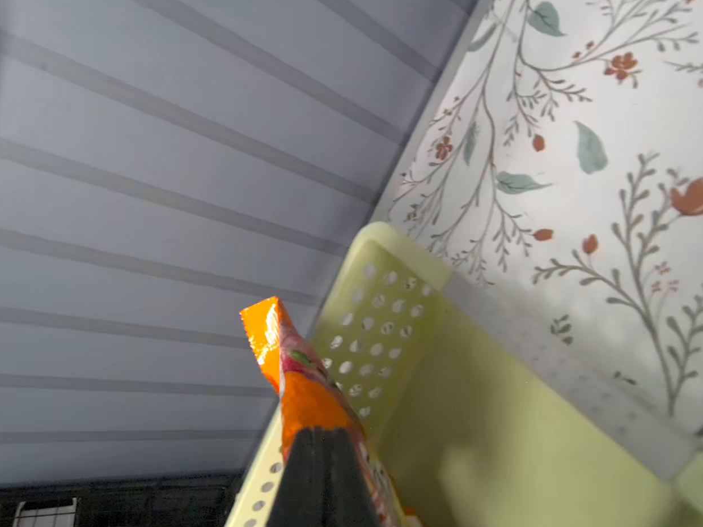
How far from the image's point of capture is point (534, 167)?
226mm

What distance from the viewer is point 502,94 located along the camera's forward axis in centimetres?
25.2

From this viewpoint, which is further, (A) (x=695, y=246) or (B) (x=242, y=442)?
(B) (x=242, y=442)

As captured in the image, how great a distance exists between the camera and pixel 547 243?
21.3cm

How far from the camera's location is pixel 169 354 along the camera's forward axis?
0.332 metres

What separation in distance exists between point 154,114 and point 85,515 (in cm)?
34.0

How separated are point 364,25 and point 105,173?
8.18 inches

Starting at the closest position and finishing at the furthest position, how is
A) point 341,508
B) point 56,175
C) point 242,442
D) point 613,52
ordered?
point 341,508, point 613,52, point 56,175, point 242,442

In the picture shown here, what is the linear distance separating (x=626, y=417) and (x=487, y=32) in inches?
10.13

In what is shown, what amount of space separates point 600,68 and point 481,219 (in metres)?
0.097

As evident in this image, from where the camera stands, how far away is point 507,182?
0.781 ft

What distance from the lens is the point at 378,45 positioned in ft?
0.931

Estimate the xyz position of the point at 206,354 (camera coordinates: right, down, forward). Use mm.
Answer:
(-135, 77, 350)

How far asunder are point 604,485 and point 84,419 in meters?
0.370

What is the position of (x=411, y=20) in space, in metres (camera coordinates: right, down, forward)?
(0.046, -0.177, 0.286)

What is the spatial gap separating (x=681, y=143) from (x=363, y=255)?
0.149 m

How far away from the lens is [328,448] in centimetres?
8.8

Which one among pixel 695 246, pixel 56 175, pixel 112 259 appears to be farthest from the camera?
pixel 112 259

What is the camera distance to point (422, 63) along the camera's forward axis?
307mm

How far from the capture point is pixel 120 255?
0.272m

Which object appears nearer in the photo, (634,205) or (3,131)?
(634,205)

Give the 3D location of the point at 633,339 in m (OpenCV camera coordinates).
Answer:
(0.123, 0.030, 0.178)

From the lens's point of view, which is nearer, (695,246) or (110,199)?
(695,246)
